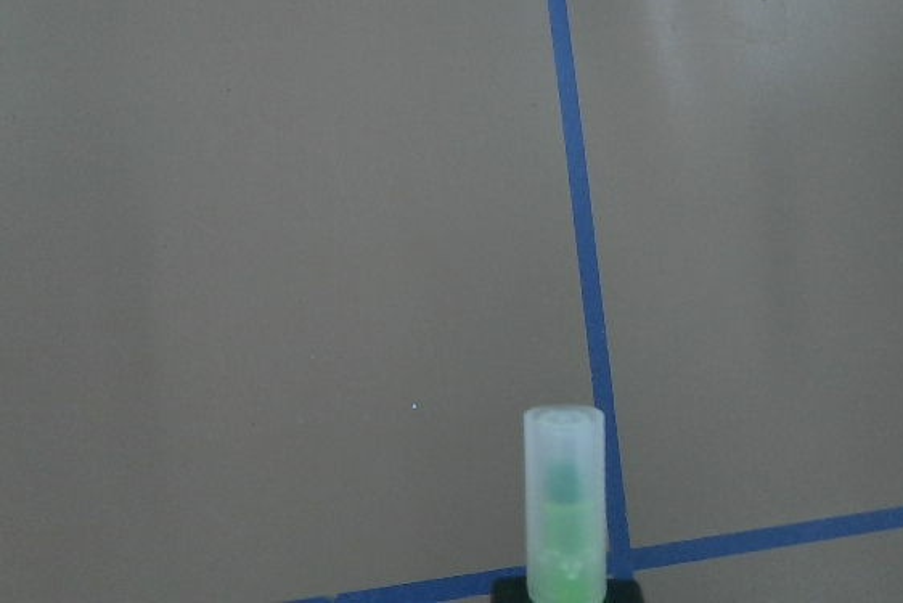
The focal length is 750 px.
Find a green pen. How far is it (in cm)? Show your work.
Pixel: (566, 513)
Edges: (525, 505), (604, 503)
Size in the image = sqrt((604 - 525)^2 + (505 - 503)^2) = 79 px
Physical size ≈ 1.5 cm
Distance from the camera = focal length * physical size / size in the image = 750 * 1.5 / 79 = 14.2 cm
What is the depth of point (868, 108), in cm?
42.1
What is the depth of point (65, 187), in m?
0.346
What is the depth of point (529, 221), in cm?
37.8
